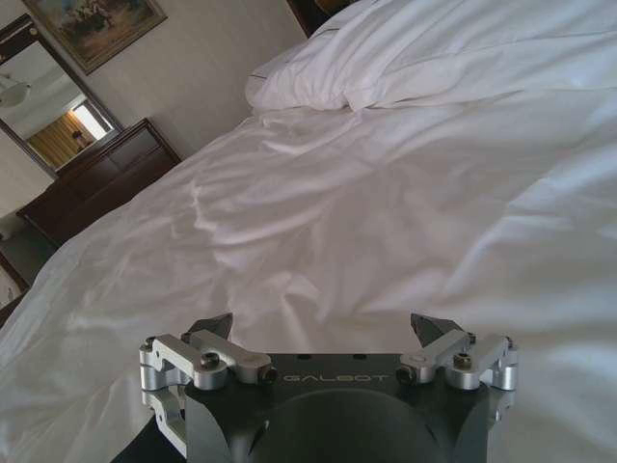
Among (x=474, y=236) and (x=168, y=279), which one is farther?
(x=168, y=279)

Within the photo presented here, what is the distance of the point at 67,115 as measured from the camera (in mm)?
2989

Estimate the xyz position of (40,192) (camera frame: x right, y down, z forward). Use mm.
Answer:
(-2192, -357, 3105)

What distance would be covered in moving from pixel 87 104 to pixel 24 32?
0.594 meters

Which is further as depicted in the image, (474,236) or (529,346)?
(474,236)

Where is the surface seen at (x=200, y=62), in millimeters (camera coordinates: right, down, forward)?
(-890, -1478, 3204)

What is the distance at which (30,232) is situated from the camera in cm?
287.2

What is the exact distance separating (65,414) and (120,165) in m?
2.753

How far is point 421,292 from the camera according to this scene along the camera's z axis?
0.250 meters

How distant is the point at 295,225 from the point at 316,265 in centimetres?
12.5

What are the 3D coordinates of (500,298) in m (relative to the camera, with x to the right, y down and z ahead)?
(0.110, 0.036, 0.211)

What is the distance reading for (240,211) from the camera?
0.609 m

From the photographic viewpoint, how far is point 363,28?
1.974 ft

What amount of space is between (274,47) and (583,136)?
3502mm

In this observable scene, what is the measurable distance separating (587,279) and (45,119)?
11.935ft

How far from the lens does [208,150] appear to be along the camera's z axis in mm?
1384

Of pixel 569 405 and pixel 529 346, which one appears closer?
pixel 569 405

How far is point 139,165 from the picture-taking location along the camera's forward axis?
9.414 feet

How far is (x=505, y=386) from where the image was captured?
0.455 feet

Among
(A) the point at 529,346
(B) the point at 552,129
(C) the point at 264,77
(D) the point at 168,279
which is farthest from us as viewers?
(C) the point at 264,77

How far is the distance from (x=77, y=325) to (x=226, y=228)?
0.969 feet

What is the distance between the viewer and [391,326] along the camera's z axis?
248mm

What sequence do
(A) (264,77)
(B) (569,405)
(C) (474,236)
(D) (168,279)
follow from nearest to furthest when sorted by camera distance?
(B) (569,405)
(C) (474,236)
(D) (168,279)
(A) (264,77)
